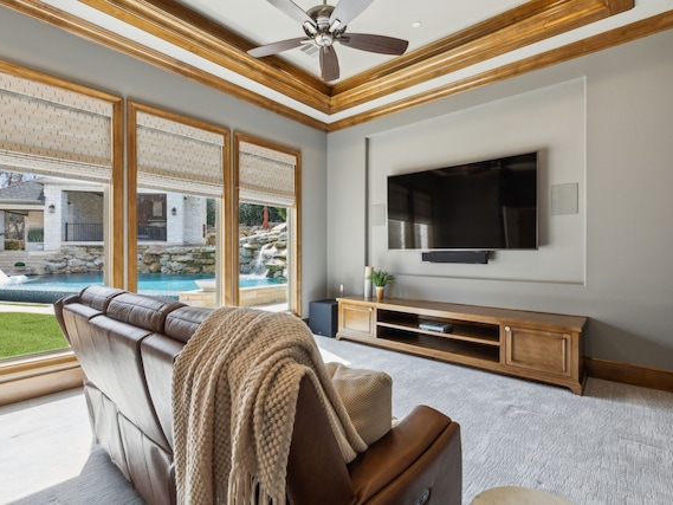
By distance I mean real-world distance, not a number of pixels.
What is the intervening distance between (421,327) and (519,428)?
153 centimetres

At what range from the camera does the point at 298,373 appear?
0.68 metres

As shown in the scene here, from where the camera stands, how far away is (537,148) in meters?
3.50

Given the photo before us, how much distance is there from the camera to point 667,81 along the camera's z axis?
2.84 meters

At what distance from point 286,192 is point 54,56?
261 cm

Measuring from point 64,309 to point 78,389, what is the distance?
63.4 inches

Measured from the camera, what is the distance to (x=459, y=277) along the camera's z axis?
395 centimetres

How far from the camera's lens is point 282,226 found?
4.83 meters

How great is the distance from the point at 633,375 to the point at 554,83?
8.76 feet

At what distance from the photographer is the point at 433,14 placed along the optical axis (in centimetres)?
318

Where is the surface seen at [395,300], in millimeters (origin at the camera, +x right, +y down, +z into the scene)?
(694, 571, 4155)

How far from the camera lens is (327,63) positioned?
9.87ft

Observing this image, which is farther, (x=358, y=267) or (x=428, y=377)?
(x=358, y=267)

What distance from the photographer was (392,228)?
4.42 meters

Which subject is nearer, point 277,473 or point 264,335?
point 277,473

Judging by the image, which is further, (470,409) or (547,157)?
(547,157)

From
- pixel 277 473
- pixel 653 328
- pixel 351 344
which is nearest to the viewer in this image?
pixel 277 473

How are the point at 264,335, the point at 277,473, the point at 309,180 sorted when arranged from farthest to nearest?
1. the point at 309,180
2. the point at 264,335
3. the point at 277,473

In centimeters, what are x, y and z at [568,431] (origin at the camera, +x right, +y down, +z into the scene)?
(143, 111, 220)

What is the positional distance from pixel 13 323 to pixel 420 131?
4484mm

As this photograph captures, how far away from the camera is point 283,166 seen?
4701 millimetres

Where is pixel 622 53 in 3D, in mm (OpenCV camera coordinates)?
(2445, -1697, 3035)

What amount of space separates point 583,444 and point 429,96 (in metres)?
3.60
